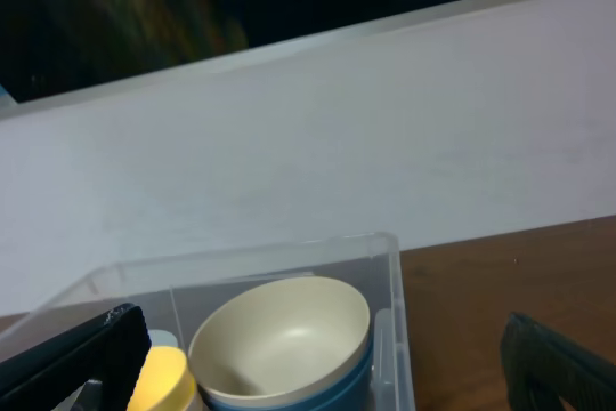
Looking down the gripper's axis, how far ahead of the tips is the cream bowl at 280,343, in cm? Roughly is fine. Looks like 23 centimetres.
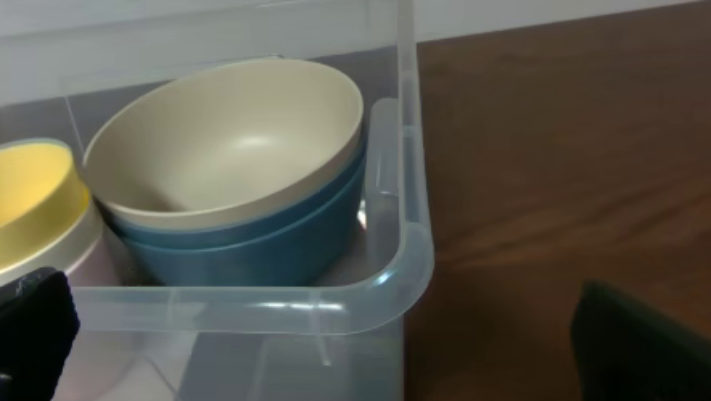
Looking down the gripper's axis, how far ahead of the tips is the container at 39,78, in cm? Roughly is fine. Looks like 34 centimetres.
